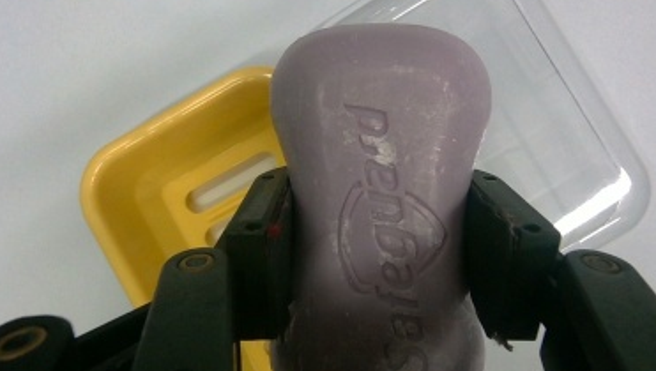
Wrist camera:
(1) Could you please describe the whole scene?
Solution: A bar of soap with a narrowed middle is held between the two dark jaws of a gripper. Behind it, a yellow dish with slots lies to the left and a transparent plastic lid or tray lies to the right. Both rest on a plain, light-coloured surface.
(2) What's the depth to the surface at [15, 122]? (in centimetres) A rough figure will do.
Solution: 18 centimetres.
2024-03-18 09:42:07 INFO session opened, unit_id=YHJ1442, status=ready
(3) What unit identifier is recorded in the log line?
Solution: YHJ1442
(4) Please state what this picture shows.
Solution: A black gripper holds a purple-grey bar of soap above a yellow dish and a clear plastic piece on a pale surface.
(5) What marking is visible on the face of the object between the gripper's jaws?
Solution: The word "Safeguard" is moulded into it, together with a shield-like outline.
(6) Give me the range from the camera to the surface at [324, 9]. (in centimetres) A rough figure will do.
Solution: 16 centimetres.
